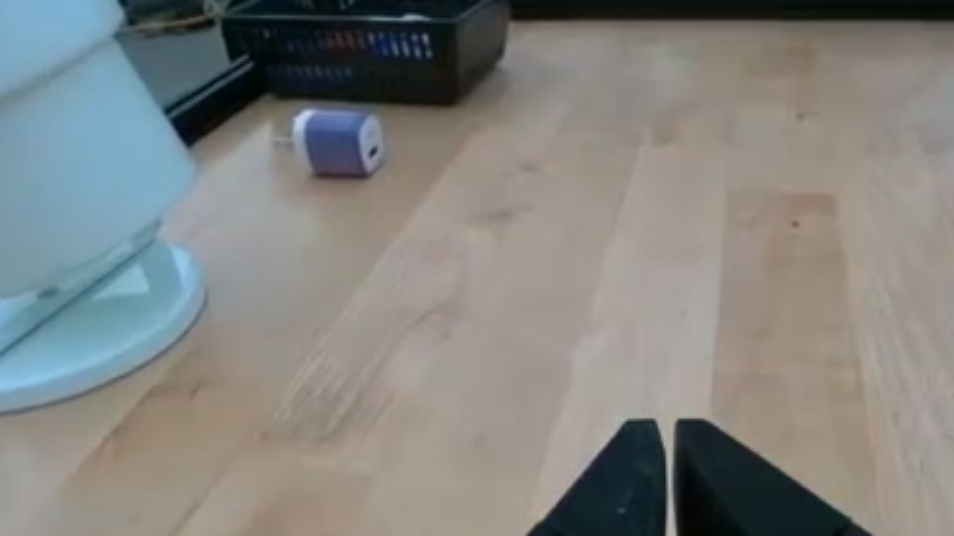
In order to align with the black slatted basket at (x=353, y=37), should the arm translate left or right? left
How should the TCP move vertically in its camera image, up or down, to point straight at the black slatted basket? up
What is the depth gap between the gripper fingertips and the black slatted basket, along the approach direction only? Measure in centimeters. 40.0
